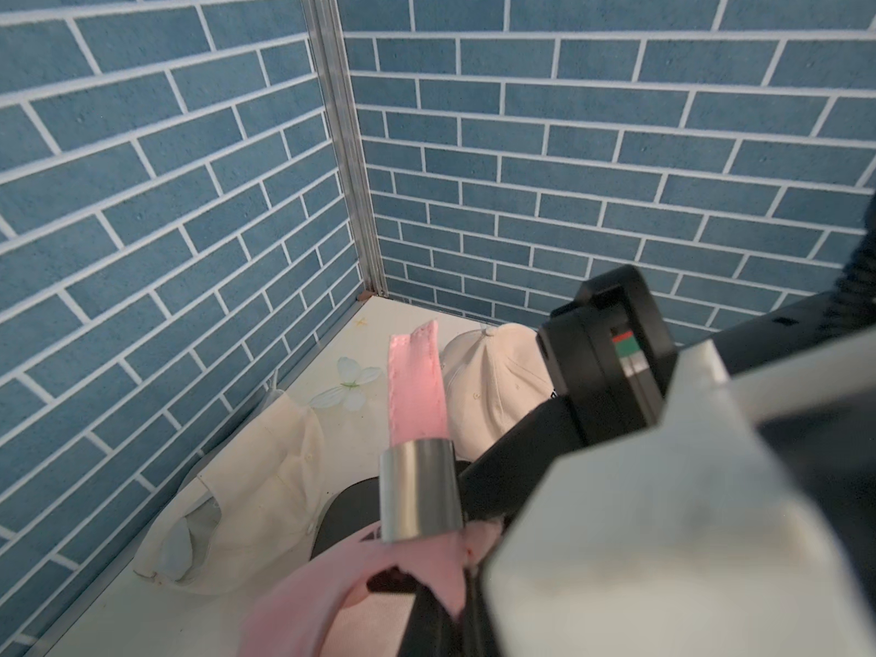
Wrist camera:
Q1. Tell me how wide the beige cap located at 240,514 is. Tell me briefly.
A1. roughly 11.7 centimetres

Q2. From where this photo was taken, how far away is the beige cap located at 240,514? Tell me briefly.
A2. Somewhere near 34.5 centimetres.

